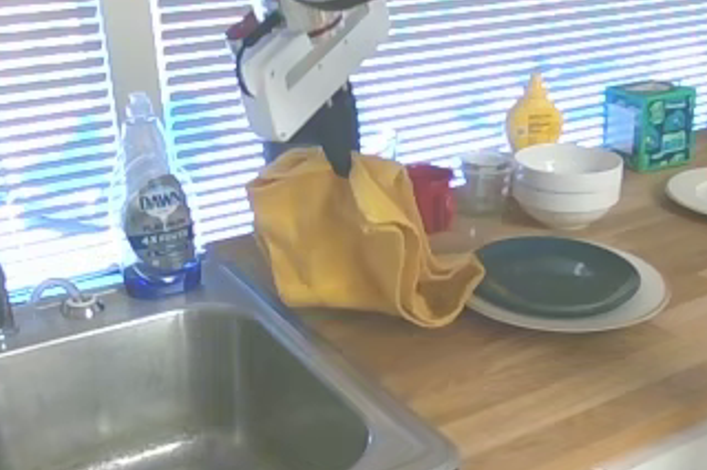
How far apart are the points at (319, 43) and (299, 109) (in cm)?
6.4
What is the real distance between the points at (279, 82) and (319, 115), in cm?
9.5
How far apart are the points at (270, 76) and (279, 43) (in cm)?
3.7
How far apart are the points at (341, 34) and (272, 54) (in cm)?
9.7
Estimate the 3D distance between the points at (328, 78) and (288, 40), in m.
0.064
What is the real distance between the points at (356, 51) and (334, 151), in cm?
10.0
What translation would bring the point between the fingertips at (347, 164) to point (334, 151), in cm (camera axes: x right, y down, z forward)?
-1.3, -1.0, -2.2
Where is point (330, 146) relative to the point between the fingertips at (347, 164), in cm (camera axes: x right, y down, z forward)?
-1.8, -1.4, -2.5
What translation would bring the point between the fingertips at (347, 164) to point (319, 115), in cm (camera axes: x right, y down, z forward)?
-2.8, -3.9, -5.9
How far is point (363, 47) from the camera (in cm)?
84.0
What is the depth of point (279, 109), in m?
0.758
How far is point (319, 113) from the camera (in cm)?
83.6
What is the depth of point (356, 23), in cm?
82.7
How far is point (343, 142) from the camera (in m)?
0.862
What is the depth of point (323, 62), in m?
0.795
